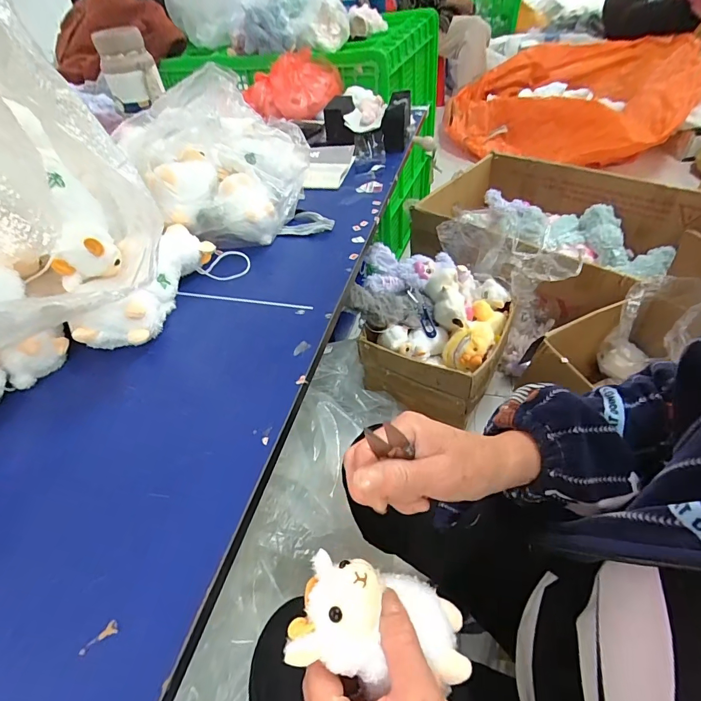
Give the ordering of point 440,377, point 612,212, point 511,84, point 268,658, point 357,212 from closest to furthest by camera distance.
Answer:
point 268,658, point 357,212, point 440,377, point 612,212, point 511,84

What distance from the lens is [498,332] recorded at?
2.778 ft

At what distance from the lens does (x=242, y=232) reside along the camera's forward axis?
52.8 cm

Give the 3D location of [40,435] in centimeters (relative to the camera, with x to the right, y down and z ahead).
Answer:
(-27.7, 7.6, 35.8)

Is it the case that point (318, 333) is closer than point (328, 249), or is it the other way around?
point (318, 333)

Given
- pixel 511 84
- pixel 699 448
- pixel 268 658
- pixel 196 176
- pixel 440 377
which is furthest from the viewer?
pixel 511 84

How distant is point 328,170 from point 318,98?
9.73 inches

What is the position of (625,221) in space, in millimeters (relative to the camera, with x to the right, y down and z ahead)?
(804, -376, 1170)

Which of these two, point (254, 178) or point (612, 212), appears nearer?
point (254, 178)

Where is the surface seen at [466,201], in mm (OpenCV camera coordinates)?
(384, -494, 1324)

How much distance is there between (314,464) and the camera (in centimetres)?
62.1

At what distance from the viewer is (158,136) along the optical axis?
465 mm

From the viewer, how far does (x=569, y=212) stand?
1.253 m

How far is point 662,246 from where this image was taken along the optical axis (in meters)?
1.147

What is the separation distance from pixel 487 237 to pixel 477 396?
35.4 cm

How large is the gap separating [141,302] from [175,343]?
0.174 ft

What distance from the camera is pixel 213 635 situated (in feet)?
1.584

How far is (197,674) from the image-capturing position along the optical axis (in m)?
0.476

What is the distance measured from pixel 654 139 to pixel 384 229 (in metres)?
1.309

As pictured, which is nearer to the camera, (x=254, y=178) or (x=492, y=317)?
(x=254, y=178)

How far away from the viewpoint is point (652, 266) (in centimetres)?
113.0

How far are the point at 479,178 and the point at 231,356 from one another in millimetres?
1204

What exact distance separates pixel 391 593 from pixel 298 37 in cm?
108.9
